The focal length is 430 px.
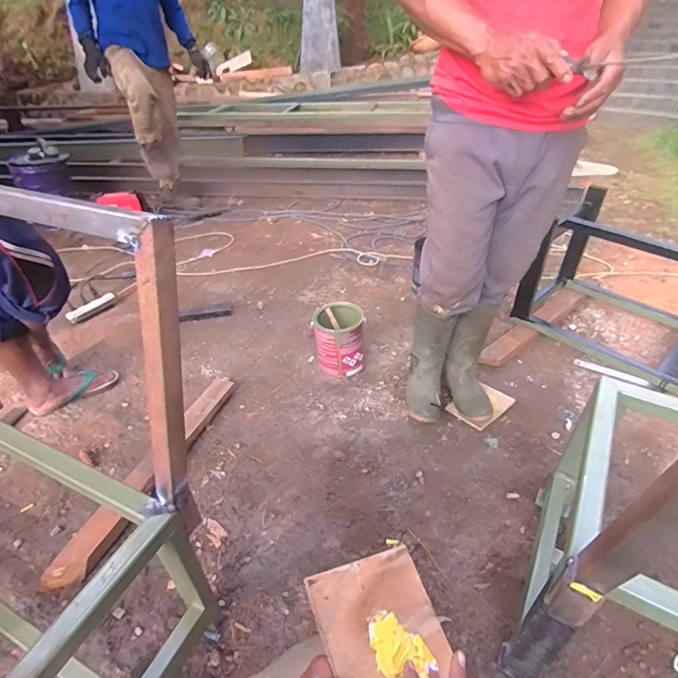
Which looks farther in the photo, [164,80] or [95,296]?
[164,80]

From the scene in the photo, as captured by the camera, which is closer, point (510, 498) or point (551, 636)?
point (551, 636)

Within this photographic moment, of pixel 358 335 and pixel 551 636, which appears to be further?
pixel 358 335

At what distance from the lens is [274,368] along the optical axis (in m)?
1.462

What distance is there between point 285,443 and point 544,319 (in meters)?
1.046

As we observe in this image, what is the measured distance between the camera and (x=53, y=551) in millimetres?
996

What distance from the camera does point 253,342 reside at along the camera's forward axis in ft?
5.122

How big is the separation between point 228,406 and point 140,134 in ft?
5.851

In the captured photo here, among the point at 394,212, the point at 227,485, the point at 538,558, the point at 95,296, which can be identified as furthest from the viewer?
the point at 394,212

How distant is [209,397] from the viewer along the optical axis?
1.303 metres

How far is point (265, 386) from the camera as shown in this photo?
139.6cm

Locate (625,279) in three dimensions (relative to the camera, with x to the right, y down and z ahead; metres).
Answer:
(1.261, -0.263, 1.889)

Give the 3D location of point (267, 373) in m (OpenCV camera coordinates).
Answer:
(-0.241, 0.117, 1.444)

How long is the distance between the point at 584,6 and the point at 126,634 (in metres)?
1.467

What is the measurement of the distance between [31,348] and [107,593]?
101.0cm

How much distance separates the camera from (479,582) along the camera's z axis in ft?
2.994

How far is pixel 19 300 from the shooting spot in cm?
110.7

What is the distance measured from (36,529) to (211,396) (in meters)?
0.520

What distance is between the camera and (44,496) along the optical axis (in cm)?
110.6

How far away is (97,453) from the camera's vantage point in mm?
1227

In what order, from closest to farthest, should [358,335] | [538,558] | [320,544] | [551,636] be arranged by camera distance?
[551,636], [538,558], [320,544], [358,335]

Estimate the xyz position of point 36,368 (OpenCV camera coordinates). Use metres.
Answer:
(-0.917, 0.090, 1.303)

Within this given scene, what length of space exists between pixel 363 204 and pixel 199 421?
6.101 feet
